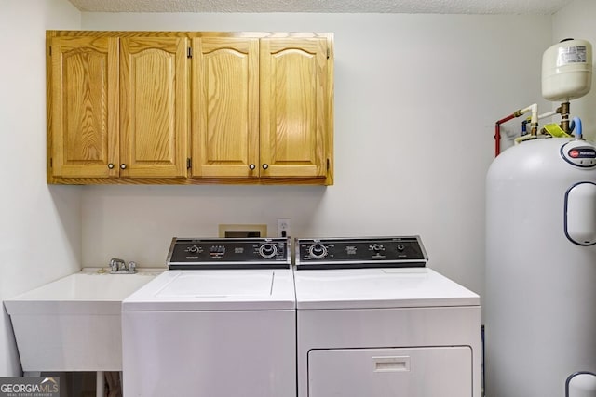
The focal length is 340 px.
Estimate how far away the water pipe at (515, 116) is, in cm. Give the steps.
Opposite edges: (536, 103), (495, 156)
Actual size ≈ 38.5 cm
Apparent size = sqrt((536 - 495)^2 + (156 - 103)^2) = 67 px
Distance = focal length * actual size / apparent size = 340 * 38.5 / 67 = 195.4 cm
